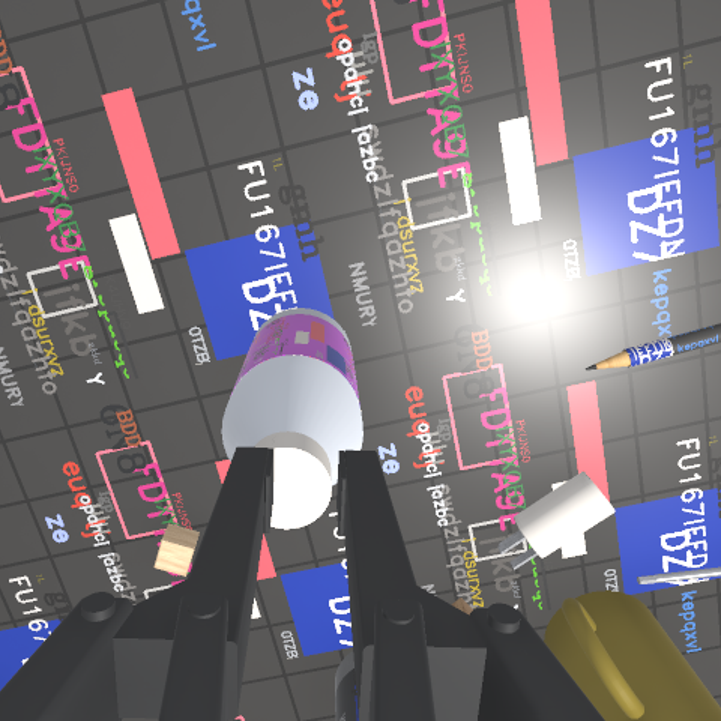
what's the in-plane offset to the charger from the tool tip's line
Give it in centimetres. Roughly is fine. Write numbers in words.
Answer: right fourteen centimetres / down twelve centimetres
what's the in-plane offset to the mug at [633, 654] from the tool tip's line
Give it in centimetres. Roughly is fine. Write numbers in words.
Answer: right seventeen centimetres / down eighteen centimetres
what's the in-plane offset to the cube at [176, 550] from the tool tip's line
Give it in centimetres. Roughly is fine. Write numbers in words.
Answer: left eight centimetres / down fourteen centimetres
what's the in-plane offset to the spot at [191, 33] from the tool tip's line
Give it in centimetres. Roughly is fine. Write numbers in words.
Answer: left six centimetres / up thirteen centimetres
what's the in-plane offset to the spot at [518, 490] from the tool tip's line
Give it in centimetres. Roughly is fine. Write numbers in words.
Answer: right twelve centimetres / down eleven centimetres
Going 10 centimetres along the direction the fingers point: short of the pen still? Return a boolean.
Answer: true
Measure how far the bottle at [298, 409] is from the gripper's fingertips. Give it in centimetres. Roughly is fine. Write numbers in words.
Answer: eight centimetres
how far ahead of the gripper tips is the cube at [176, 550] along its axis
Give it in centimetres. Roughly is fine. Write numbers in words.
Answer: eighteen centimetres
